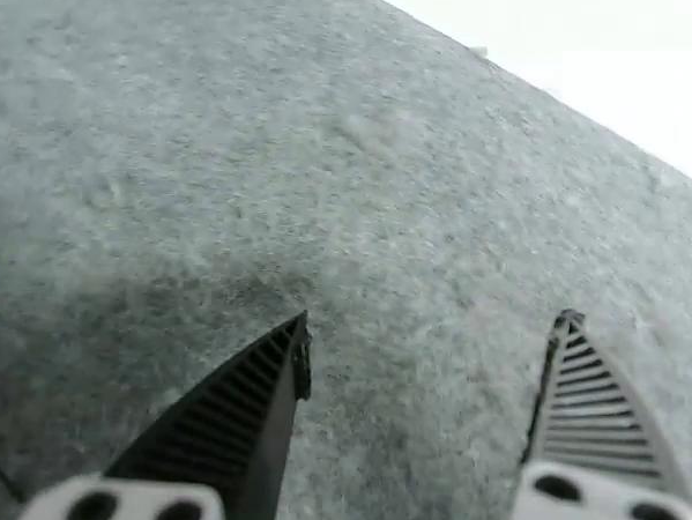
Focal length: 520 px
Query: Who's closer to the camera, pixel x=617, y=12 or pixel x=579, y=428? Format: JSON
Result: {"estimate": "pixel x=579, y=428"}
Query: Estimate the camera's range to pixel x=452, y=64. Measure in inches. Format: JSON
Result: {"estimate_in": 14.9}
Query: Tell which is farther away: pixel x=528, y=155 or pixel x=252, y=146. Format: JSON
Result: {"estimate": "pixel x=528, y=155"}
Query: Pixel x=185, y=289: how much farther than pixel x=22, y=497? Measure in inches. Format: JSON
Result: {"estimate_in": 2.1}
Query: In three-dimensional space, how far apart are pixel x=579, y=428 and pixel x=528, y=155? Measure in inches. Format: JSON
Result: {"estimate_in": 11.2}
